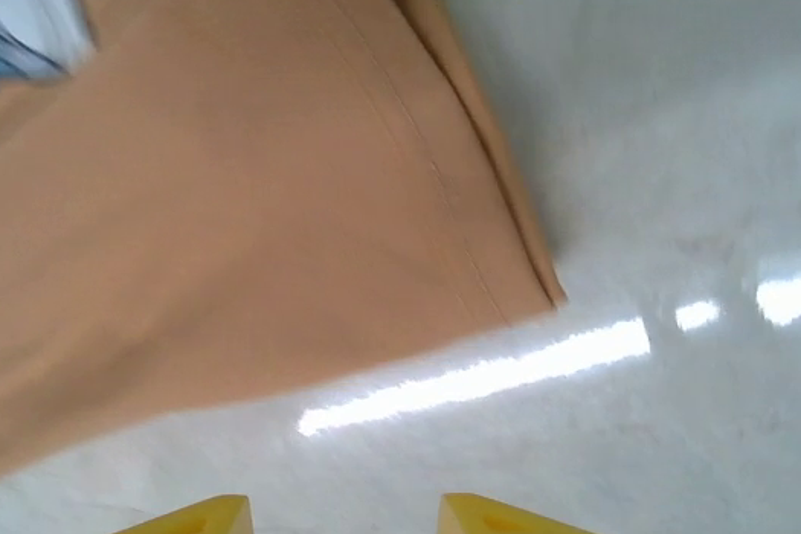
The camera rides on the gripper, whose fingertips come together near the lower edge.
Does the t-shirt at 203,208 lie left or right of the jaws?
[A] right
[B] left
[B]
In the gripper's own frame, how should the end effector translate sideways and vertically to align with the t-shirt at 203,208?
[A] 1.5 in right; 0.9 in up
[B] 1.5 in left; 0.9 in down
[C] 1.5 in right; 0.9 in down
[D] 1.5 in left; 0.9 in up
[D]
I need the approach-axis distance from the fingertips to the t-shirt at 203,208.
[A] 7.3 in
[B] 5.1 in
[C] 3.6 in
[C]
